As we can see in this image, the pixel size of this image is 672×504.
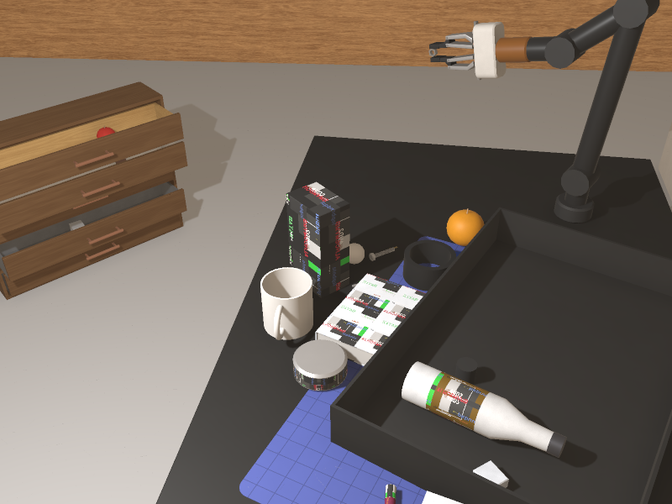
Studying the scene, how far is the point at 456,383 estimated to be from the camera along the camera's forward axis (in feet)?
3.30

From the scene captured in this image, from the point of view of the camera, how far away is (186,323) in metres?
2.34

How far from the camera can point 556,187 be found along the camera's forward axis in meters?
1.57

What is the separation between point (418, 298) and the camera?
1204 millimetres

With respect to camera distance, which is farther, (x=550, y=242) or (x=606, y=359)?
(x=550, y=242)

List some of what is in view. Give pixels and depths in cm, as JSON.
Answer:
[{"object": "mug", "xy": [287, 311], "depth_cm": 113.8}, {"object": "bottle", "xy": [475, 409], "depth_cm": 97.6}, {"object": "book", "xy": [368, 317], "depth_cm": 116.6}]

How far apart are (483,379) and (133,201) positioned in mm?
1943

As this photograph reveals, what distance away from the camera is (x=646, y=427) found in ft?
3.33

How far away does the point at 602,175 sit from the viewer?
161.2cm

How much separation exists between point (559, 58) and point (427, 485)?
81.5 centimetres

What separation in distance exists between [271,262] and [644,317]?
0.68 metres

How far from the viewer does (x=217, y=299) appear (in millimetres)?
2441

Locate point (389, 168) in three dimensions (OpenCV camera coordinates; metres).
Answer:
(0.125, -0.196, 1.647)

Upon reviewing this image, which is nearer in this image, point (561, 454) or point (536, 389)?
point (561, 454)

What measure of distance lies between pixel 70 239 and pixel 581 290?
1771 mm

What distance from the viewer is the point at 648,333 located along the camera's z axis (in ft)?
3.85

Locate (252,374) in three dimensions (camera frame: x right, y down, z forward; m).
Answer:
(-0.132, 0.193, 1.111)

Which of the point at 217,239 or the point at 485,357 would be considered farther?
the point at 217,239
